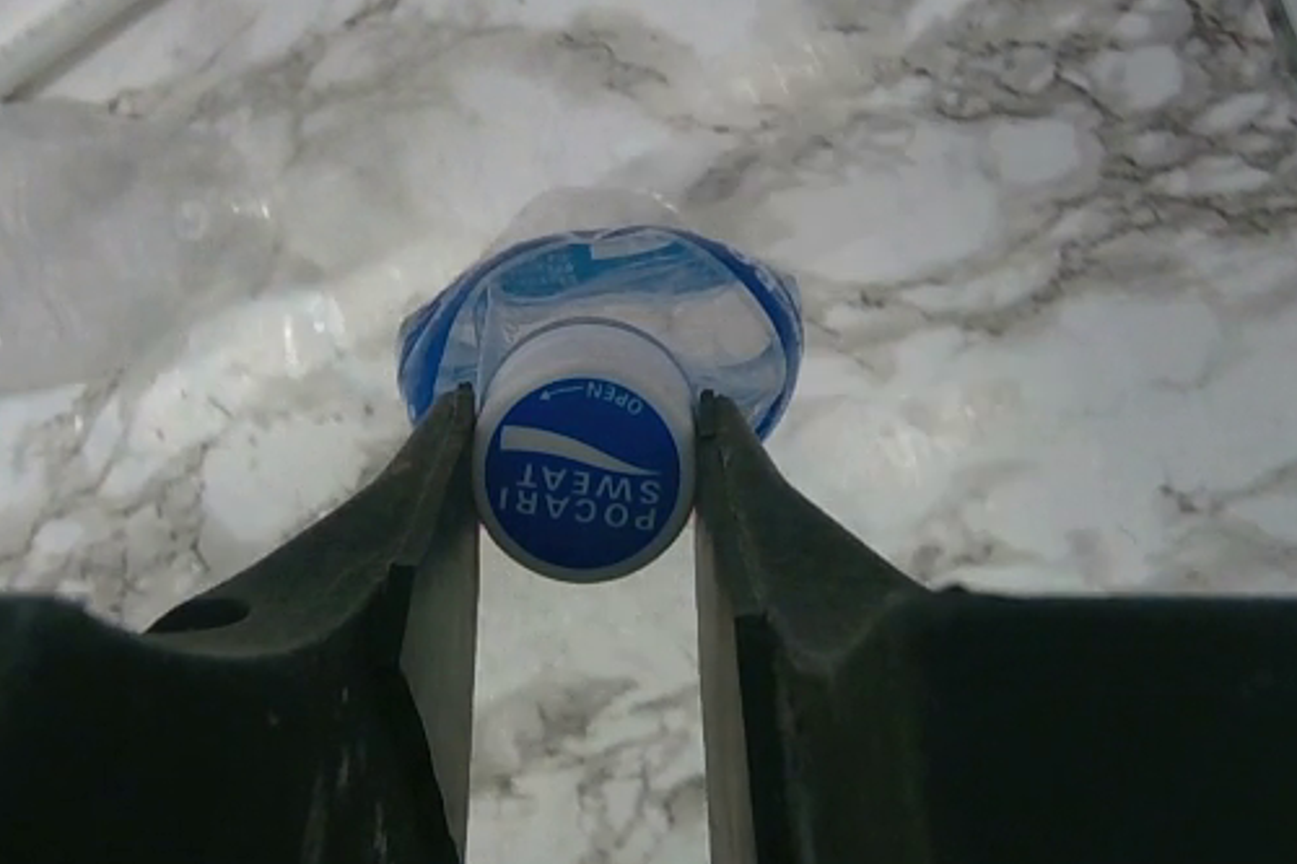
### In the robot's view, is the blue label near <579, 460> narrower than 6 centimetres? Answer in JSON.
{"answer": true}

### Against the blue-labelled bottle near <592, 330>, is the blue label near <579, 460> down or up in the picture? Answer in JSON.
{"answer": "down"}

